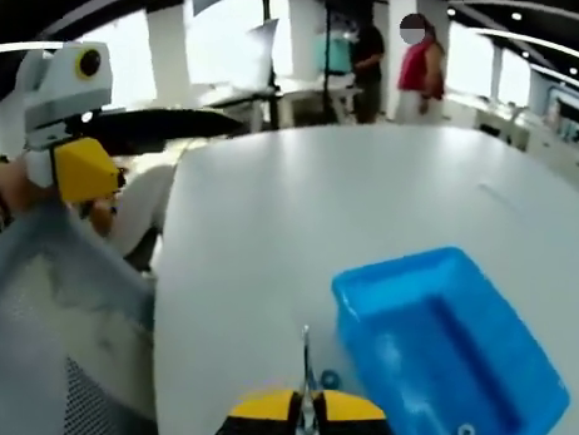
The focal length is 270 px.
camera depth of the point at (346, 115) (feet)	7.3
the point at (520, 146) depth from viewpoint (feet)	5.9
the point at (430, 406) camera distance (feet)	0.4
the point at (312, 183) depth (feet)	1.4
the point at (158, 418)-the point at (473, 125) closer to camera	point at (158, 418)
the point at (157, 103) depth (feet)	11.2
